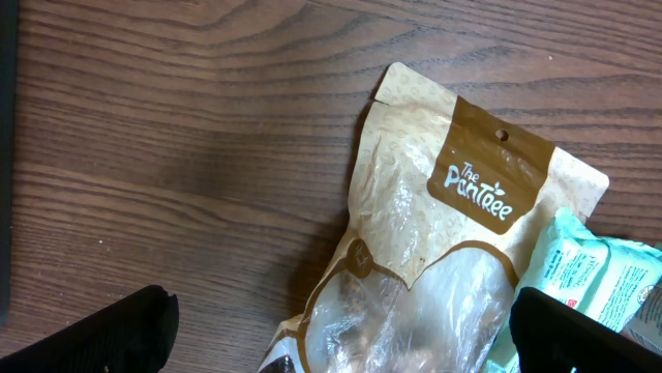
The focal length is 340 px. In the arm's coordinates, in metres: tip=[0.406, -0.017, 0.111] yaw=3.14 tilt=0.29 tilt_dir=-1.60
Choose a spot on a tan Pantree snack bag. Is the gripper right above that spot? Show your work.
Tan Pantree snack bag: at (462, 182)
Where the gripper would land: (329, 210)
Error right in the picture ~ 0.073 m
Error up in the picture ~ 0.022 m
Picture right, in the arm's axes = (cos(yaw), sin(yaw)) = (cos(3.14), sin(3.14)) = (-1.000, 0.002)
Picture up, in the arm's axes = (-sin(yaw), cos(yaw)) = (-0.002, -1.000)
Move = error right * picture right + error up * picture up = 0.073 * (-1.000, 0.002) + 0.022 * (-0.002, -1.000) = (-0.073, -0.022) m
Target = tip + move = (0.406, -0.017) + (-0.073, -0.022) = (0.333, -0.039) m
Distance to move = sqrt((-0.073)**2 + (-0.022)**2) = 0.076 m
Lined up (within 0.02 m)? 0.076 >= 0.02, so no
